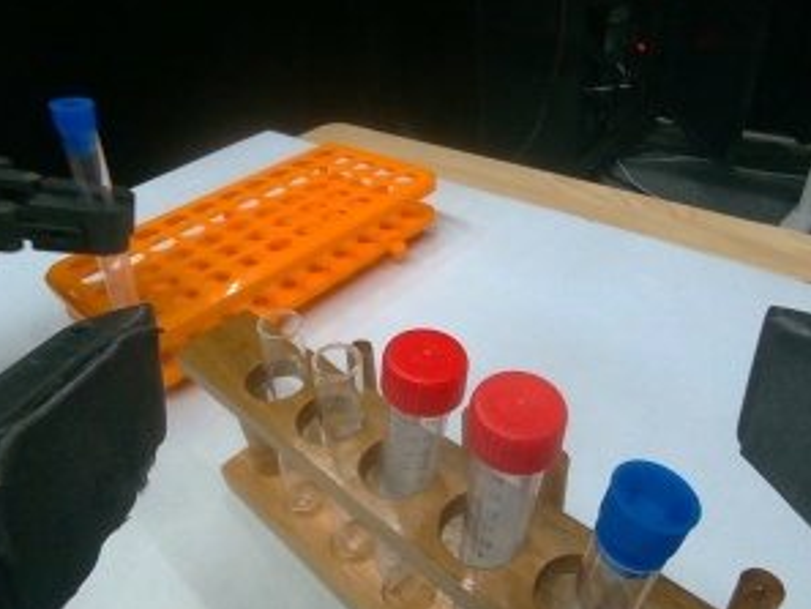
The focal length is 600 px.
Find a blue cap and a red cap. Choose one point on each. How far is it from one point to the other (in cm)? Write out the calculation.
Blue cap: pixel (648, 506), depth ≈ 11.3 cm
Red cap: pixel (517, 416), depth ≈ 12.4 cm
Difference across the image ≈ 2.7 cm
Depth difference = 12.4 − 11.3 = 1.1 cm
Straight-line distance = √(difference across the image² + depth difference²) = √(2.7² + 1.1²) = 2.9 cm
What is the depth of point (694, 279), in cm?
37.0
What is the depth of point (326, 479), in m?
0.175
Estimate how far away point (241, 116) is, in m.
1.405
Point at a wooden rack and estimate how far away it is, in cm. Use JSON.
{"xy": [520, 591], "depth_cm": 13.9}
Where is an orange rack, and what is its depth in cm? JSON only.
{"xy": [263, 244], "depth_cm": 36.6}
